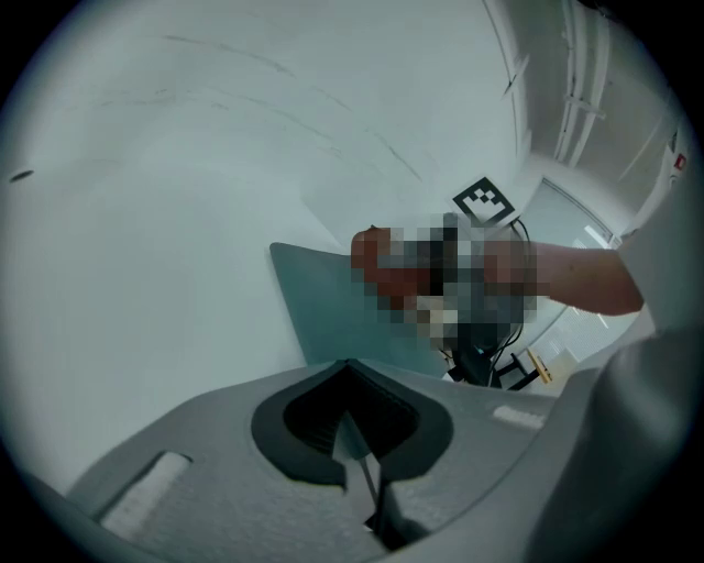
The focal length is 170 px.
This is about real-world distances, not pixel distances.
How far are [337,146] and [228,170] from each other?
1.060 ft

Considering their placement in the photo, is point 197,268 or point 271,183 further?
point 271,183

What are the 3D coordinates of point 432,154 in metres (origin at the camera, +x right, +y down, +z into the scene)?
(0.384, -0.589, 0.627)

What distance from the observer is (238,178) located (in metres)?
0.351

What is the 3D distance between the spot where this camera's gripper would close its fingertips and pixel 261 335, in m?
0.079

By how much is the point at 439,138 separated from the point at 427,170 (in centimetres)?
17.0

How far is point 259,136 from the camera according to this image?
0.312 m

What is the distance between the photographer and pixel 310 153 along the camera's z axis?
41.2 cm

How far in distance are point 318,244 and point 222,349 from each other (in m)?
0.233

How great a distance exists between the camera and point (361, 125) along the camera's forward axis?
416 millimetres

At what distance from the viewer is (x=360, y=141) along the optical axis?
0.454m

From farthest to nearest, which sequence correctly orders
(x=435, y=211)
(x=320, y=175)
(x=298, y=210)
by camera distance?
1. (x=435, y=211)
2. (x=320, y=175)
3. (x=298, y=210)

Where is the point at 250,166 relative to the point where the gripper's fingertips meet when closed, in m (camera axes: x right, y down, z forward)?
(-0.276, -0.354, 0.242)

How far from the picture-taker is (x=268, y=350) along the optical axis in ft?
0.365

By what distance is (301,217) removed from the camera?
0.362 m

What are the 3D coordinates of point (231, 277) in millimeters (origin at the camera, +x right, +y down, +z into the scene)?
(-114, -2, 139)

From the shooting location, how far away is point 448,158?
689 millimetres

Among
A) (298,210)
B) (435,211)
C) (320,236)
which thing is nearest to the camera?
(320,236)

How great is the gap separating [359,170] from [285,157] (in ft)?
0.854

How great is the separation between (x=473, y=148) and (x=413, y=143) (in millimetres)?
581

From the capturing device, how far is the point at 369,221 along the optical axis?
727 mm

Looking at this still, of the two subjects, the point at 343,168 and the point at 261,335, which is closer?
the point at 261,335

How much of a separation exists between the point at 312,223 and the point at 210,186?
23.3cm

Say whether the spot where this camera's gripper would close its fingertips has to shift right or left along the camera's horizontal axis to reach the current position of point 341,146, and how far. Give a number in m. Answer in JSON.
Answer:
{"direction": "left", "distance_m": 0.038}

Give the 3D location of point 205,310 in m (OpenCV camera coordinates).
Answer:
(-0.112, 0.024, 0.102)

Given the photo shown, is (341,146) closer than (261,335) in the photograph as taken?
No
